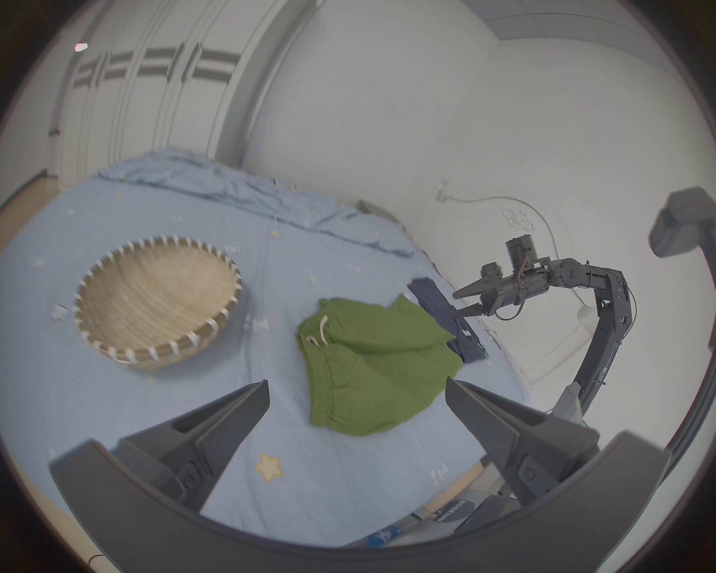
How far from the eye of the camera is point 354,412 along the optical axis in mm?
270

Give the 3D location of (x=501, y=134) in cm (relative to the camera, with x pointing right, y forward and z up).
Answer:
(99.2, 91.8, 105.4)

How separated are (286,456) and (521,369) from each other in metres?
1.034

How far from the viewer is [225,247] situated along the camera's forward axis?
44.7 cm

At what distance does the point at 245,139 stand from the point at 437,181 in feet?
5.278

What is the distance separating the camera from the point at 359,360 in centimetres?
31.3

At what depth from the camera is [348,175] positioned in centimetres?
162.5

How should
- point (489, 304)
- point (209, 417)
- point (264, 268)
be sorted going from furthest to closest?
point (264, 268), point (489, 304), point (209, 417)

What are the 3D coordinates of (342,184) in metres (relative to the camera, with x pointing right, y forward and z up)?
(-0.141, 1.668, 0.956)

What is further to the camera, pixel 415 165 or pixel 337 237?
pixel 415 165

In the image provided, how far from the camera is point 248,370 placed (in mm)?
270

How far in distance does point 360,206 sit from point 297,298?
156.0 cm

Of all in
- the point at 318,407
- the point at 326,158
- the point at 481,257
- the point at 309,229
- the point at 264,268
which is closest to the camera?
the point at 318,407

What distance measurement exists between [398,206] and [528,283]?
1826 millimetres

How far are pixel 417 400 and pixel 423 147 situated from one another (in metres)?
2.102

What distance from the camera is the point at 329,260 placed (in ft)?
2.147

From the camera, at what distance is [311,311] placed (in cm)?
44.2

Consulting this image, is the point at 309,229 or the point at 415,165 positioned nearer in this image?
the point at 309,229

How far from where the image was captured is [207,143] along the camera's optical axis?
777 millimetres

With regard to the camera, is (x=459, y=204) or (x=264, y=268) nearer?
(x=264, y=268)

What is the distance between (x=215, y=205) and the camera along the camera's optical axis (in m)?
0.571

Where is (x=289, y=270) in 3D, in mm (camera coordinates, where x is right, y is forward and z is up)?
(-185, 511, 45)

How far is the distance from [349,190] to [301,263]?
56.55 inches
